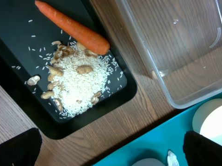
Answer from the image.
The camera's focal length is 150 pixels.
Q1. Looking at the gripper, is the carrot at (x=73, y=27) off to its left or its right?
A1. Left.

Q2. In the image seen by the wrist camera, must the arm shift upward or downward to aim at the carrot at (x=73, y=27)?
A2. Up.

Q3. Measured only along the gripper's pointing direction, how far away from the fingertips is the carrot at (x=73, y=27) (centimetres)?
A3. 17.7 cm.

